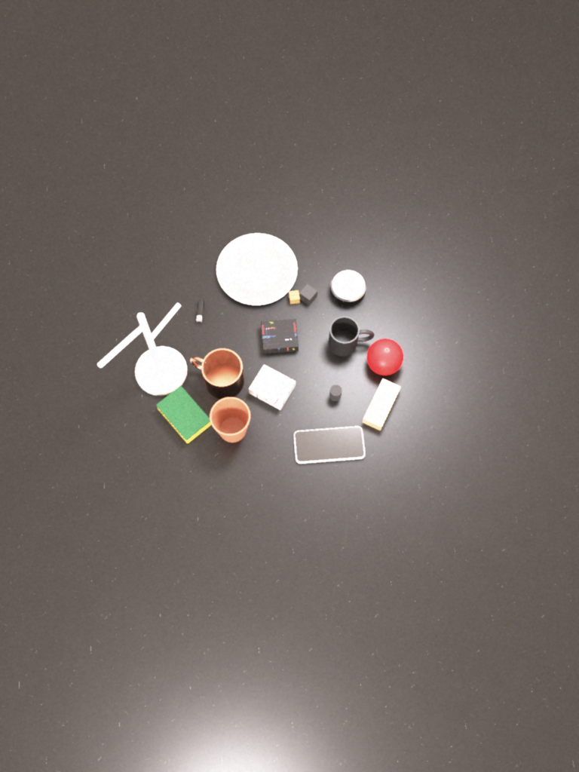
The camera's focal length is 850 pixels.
1. What's the distance from my viewpoint to the sponge seen at [184, 414]? No need to be exact.
191 cm
2. Give me the depth of the plug seen at [200, 310]. No need to be exact.
202 cm
3. Is it more than 100 cm from the camera to the block seen at [308, 295]?
yep
4. Roughly how far is the sponge seen at [184, 414] from the plug seen at [200, 310] in the actual scene? No need to be exact.
26 cm
5. Where along the depth axis is the plate seen at [256, 269], counting from the camera? No need to be exact.
207 cm
6. What distance is pixel [302, 450] from the camera at? No need to be exact.
190 cm
7. At what distance from the camera does pixel [324, 657] appear? No need to be exact.
176 cm
